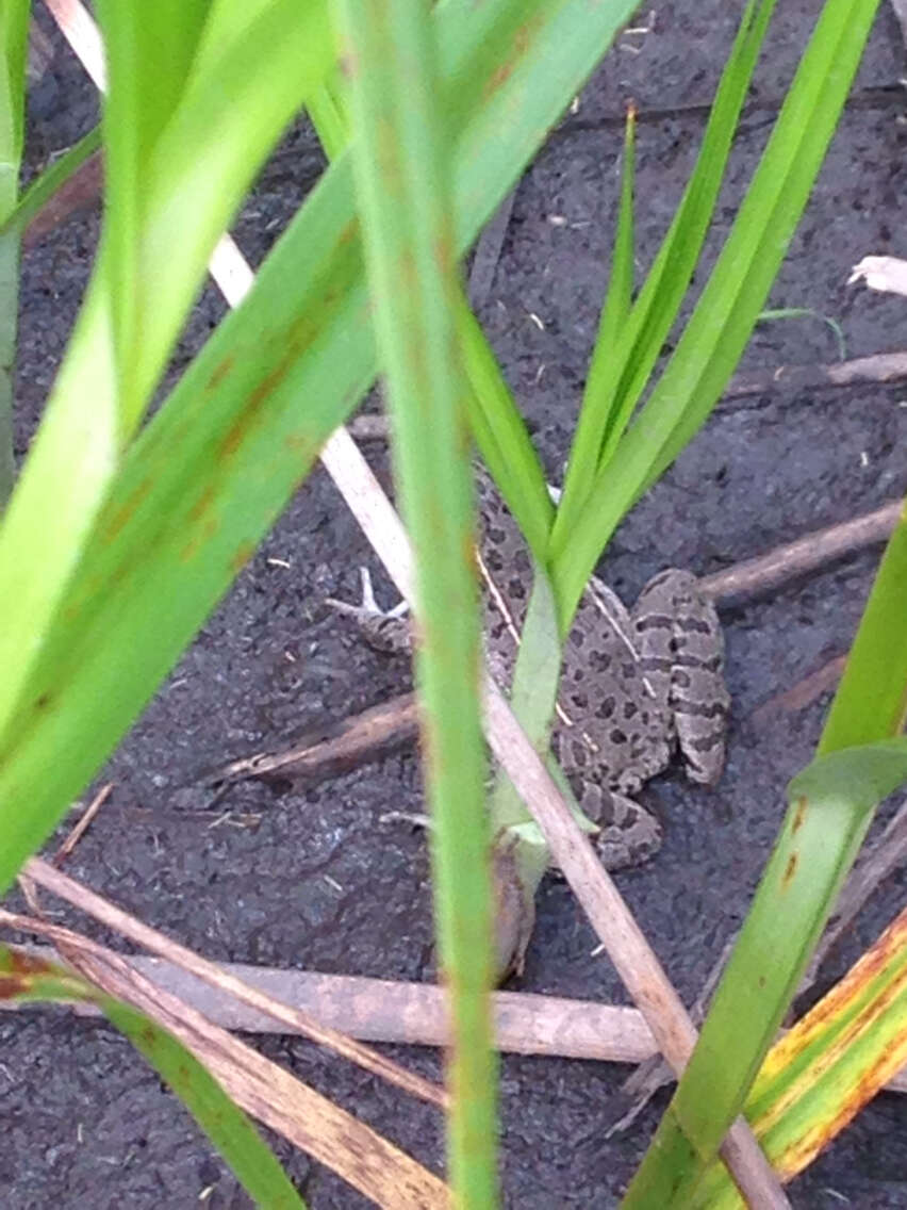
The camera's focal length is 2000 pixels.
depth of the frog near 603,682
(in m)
0.418 m
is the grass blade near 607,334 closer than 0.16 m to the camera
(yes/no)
no
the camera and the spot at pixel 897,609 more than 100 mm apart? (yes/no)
yes
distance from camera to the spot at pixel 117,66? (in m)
0.213 m
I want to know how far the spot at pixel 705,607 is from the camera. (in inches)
15.4 in
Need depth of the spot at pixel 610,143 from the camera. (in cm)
42.0 cm
